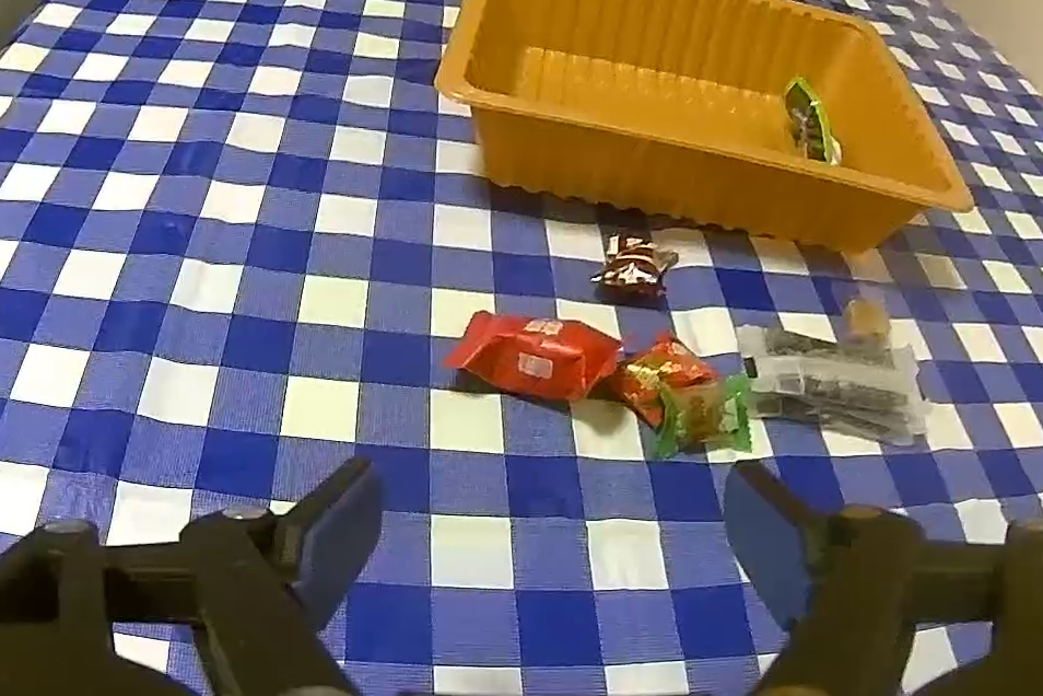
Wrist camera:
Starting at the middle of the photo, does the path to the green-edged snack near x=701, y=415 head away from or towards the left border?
away from
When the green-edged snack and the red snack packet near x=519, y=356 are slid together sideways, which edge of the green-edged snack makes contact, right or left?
left
